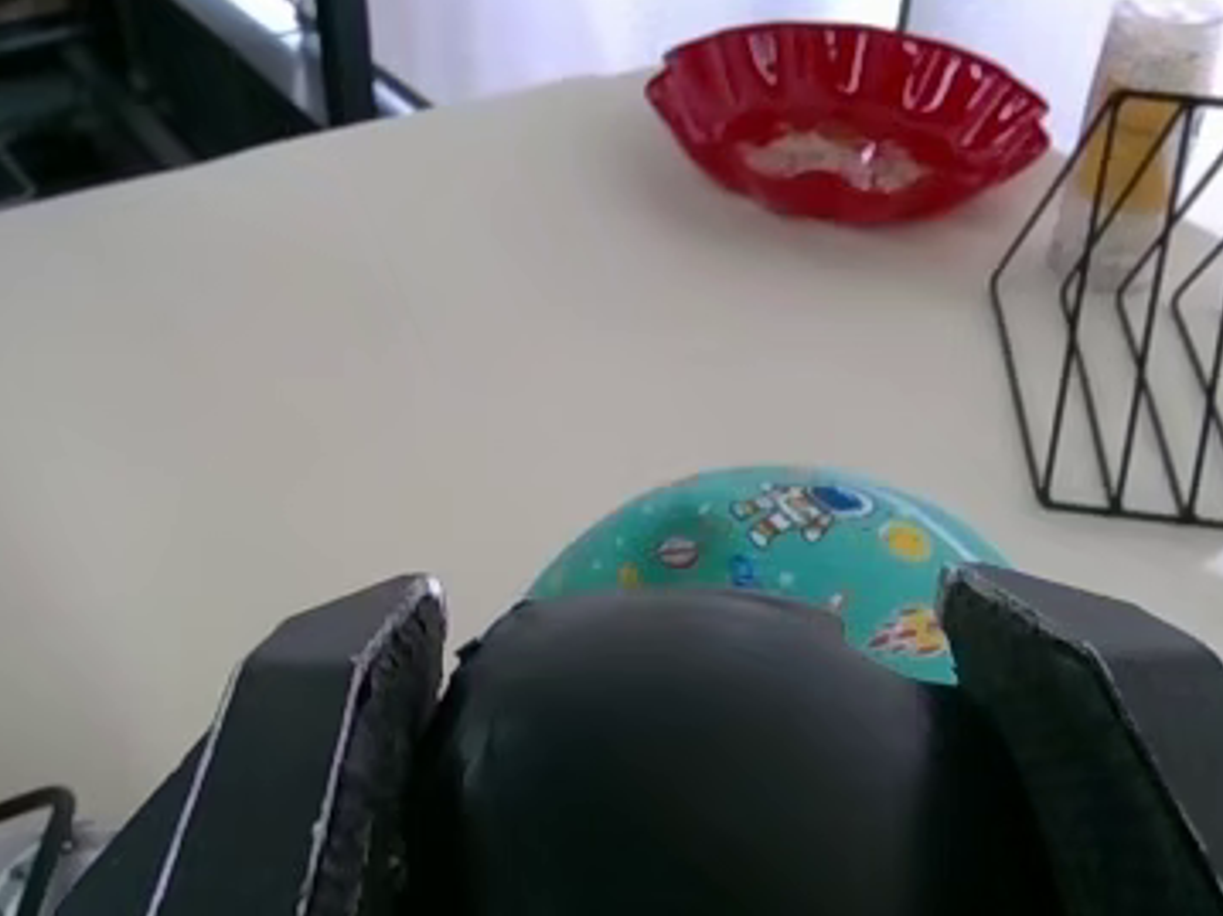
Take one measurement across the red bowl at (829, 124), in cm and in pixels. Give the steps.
Physical span: about 22.4 cm
Edge pixels: (669, 124), (1040, 124)
Span in pixels = 1040 - 669 = 371 px
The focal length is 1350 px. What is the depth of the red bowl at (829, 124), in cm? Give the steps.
Distance = focal length * physical span / span in pixels = 1350 * 22.4 / 371 = 81.5 cm
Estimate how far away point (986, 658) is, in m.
0.085
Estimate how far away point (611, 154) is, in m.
0.859
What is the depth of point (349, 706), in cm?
7.2
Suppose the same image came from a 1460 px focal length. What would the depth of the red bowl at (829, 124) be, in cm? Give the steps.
Distance = focal length * physical span / span in pixels = 1460 * 22.4 / 371 = 88.2 cm
